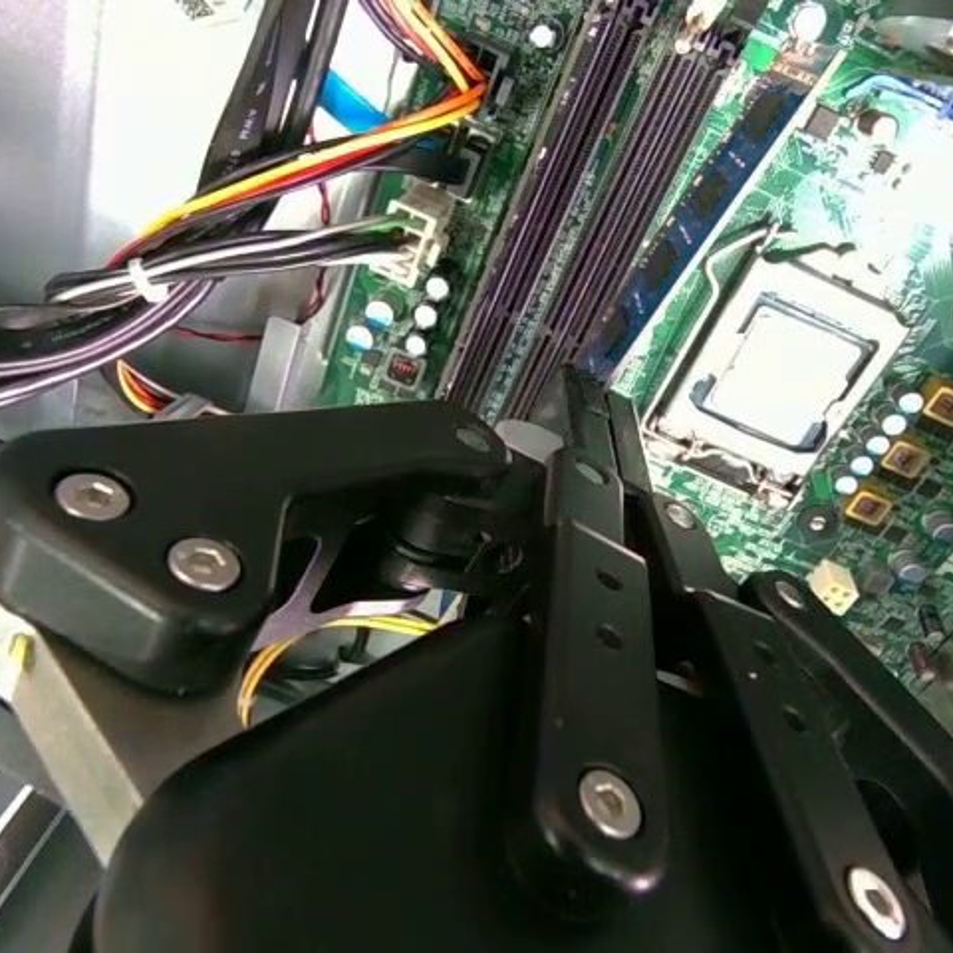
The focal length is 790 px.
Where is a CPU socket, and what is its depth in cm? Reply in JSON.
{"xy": [787, 358], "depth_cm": 21.0}
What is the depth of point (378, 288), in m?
0.216
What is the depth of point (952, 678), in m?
0.254
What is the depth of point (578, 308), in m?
0.211
